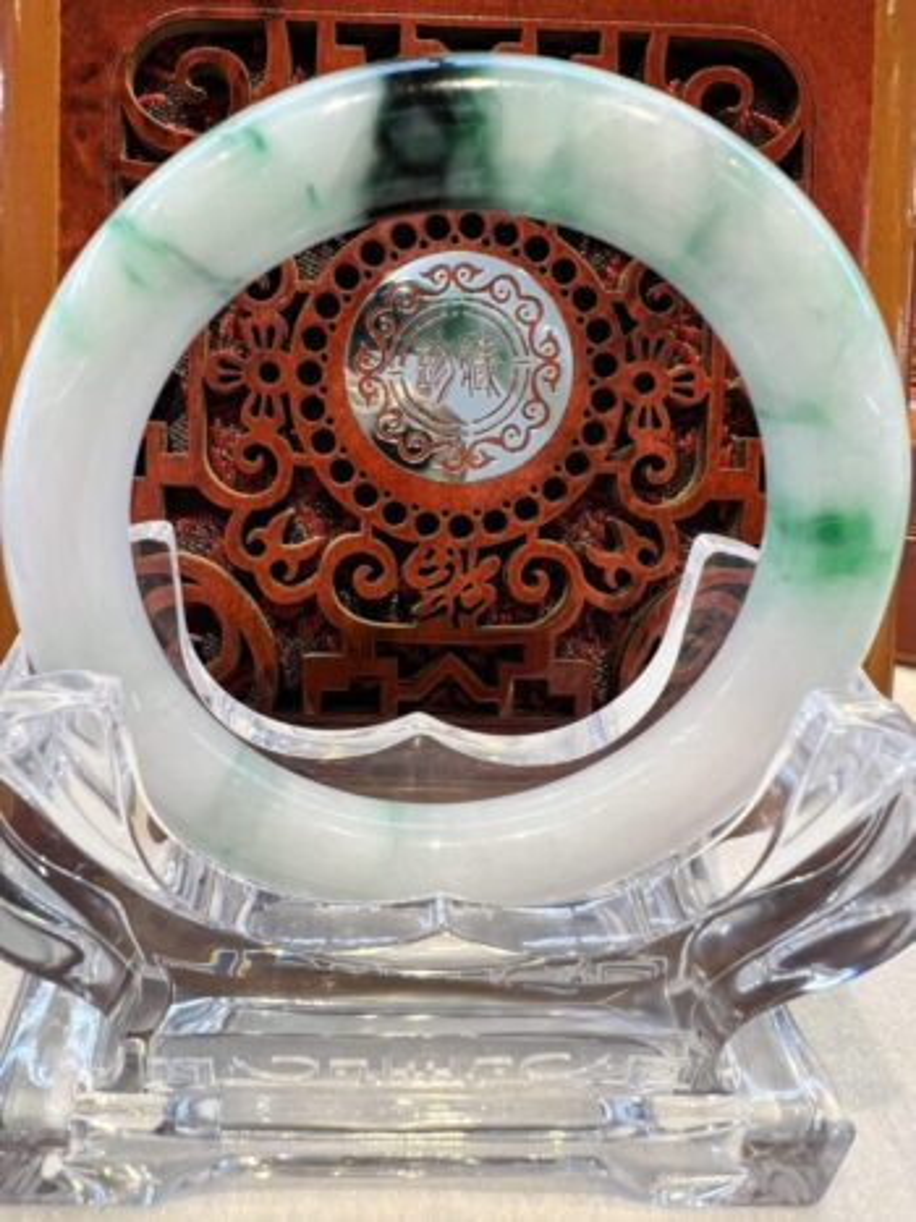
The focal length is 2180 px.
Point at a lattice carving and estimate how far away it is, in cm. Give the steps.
Position in the image: (367, 519)
Endpoints: (414, 707), (477, 22)
Size in pixels = √((477 − 414)² + (707 − 22)²) = 688 px
Actual size ≈ 7.4 cm
Distance from the camera = focal length × actual size / size in pixels = 2180 × 7.4 / 688 = 23.4 cm
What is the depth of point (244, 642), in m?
0.237
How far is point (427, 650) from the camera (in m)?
0.240
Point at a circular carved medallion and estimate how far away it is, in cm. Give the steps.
Position in the image: (459, 367)
Endpoints: (454, 252), (467, 482)
Size in pixels = √((467 − 454)² + (482 − 252)²) = 230 px
Actual size ≈ 2.5 cm
Distance from the camera = focal length × actual size / size in pixels = 2180 × 2.5 / 230 = 23.7 cm
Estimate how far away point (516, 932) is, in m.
0.168
